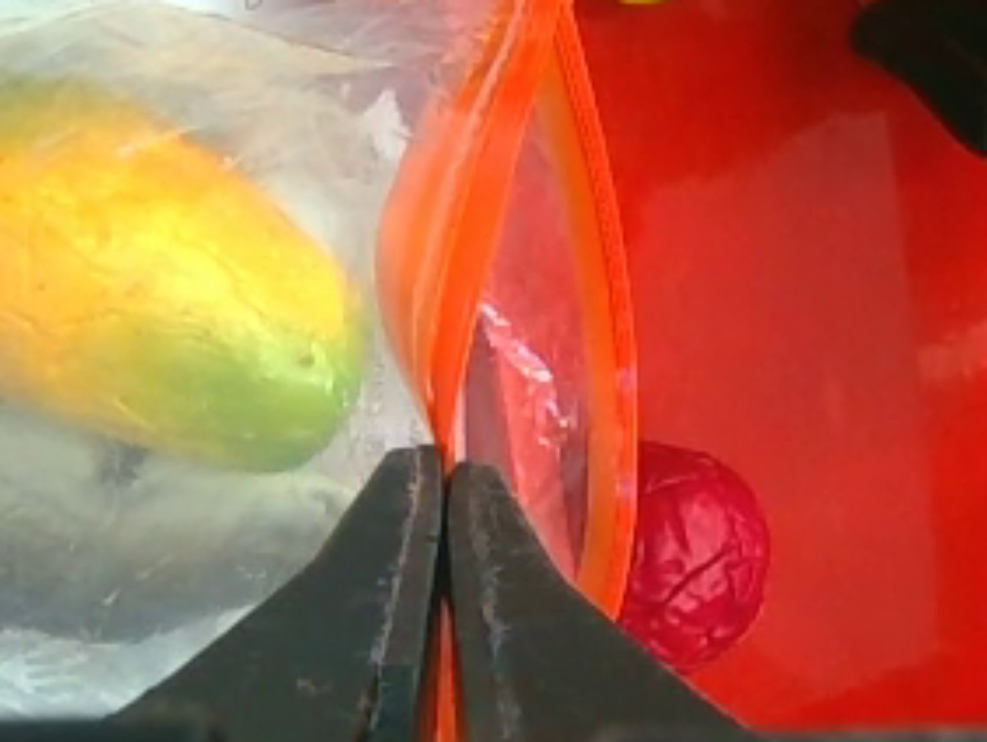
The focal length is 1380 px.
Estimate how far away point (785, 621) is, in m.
0.45
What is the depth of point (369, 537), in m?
0.11
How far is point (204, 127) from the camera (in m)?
0.27
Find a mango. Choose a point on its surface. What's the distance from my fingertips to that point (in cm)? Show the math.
Where the fingertips would meet: at (443, 490), depth ≈ 14.9 cm
Mango: at (68, 250), depth ≈ 25.3 cm
Ahead = object depth - fingertip depth = 25.3 - 14.9 = 10.4 cm
Right of the fingertips ≈ -7.0 cm
Down from the fingertips ≈ -3.2 cm
Total distance = √(ahead² + right² + down²) = √(10.4² + (-7.0)² + (-3.2)²) = 12.9 cm
